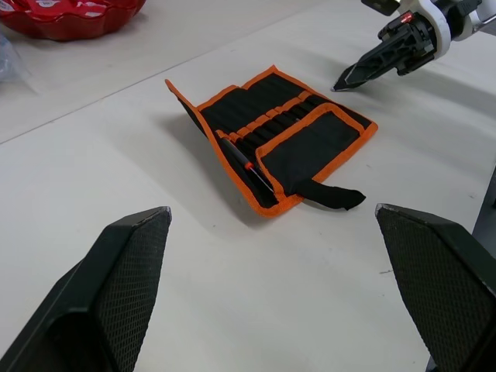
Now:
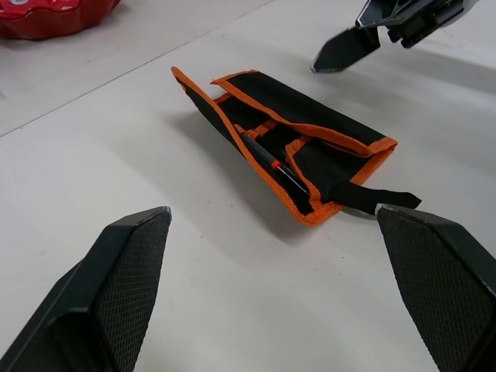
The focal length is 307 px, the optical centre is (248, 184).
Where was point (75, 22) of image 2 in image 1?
[99, 28]
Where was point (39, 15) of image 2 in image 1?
[68, 21]
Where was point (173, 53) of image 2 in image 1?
[188, 63]
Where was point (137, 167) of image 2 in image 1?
[157, 164]
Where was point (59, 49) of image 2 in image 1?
[82, 52]
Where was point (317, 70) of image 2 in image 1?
moved
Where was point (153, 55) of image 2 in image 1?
[170, 64]
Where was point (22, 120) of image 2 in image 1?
[52, 115]
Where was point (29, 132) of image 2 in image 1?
[60, 127]
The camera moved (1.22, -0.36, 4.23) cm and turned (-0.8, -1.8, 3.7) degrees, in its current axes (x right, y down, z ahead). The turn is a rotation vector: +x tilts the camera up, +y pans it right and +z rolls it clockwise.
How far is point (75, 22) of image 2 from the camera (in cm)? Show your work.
Match in image 1: (99, 28)
Lens distortion: small
Without the rotation = (99, 28) rotated by (0.8, 1.8, -3.7) degrees = (100, 35)
Parallax in x = 100 - 75 = 25 px
Pixels from centre = 100 - 248 = -148 px
Depth = (focal length * move right - pixels from centre * move ahead) / parallax = (307 * 1.22 - (-148) * 4.23) / 25 = (374.54 - (-626.04)) / 25 = 1000.58 / 25 = 40.0 cm
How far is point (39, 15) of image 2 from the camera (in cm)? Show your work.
Match in image 1: (68, 21)
Lens distortion: small
Without the rotation = (68, 21) rotated by (0.8, 1.8, -3.7) degrees = (69, 30)
Parallax in x = 69 - 39 = 30 px
Pixels from centre = 69 - 248 = -179 px
Depth = (focal length * move right - pixels from centre * move ahead) / parallax = (307 * 1.22 - (-179) * 4.23) / 30 = (374.54 - (-757.17)) / 30 = 1131.71 / 30 = 37.7 cm
